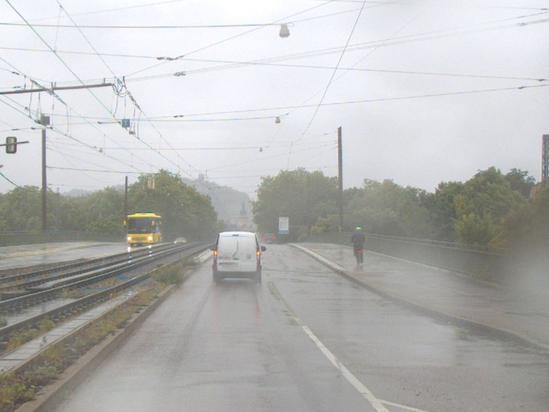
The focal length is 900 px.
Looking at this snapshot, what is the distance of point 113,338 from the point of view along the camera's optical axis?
41.9ft

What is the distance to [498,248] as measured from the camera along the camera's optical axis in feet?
110

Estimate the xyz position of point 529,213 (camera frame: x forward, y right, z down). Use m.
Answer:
(27.95, 7.79, 0.22)

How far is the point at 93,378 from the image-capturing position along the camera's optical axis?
10.0 metres

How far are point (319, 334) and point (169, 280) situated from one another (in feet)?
45.7

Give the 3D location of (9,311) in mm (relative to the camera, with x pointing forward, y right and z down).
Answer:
(18363, -5497, 2080)

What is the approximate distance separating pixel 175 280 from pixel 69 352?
17.6 m

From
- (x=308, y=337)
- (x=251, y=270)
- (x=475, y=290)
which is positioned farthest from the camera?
(x=251, y=270)

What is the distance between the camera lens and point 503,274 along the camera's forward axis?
30.8 metres

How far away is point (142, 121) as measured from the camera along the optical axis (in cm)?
3625

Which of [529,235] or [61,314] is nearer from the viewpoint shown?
[61,314]

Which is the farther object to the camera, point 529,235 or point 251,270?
point 251,270

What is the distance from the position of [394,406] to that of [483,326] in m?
8.42

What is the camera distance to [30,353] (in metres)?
10.0

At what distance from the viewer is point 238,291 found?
3092 cm

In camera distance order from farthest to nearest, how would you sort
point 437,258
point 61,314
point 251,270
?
1. point 437,258
2. point 251,270
3. point 61,314

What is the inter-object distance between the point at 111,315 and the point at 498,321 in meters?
6.92

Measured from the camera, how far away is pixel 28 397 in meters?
7.81

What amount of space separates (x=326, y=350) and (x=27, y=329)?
13.9 feet

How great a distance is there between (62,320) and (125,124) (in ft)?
71.0

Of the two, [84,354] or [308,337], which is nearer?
[84,354]

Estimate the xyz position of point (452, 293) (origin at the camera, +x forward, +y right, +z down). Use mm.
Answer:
(25050, 4909, 2310)

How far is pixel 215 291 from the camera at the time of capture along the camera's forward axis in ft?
101
